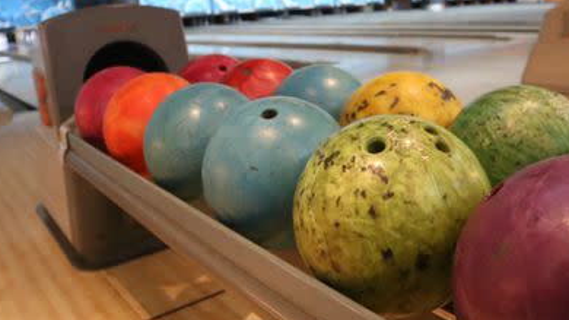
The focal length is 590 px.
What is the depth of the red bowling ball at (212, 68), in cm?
196.5
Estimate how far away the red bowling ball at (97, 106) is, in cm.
187.8
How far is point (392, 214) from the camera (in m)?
0.833
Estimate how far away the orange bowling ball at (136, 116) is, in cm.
164.6
